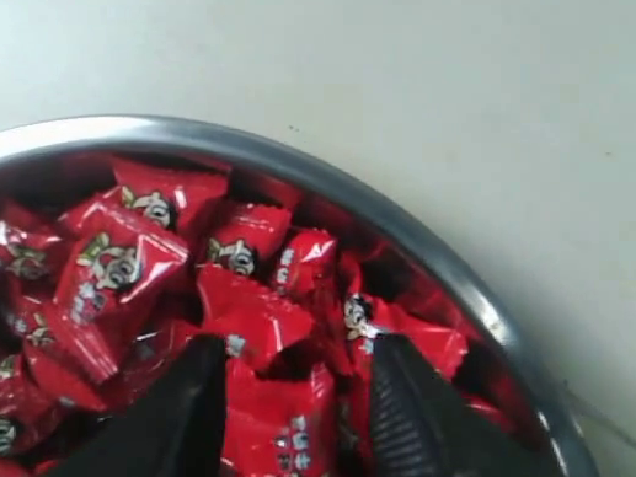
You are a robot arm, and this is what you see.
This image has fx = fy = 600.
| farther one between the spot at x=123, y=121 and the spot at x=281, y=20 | The spot at x=281, y=20. |
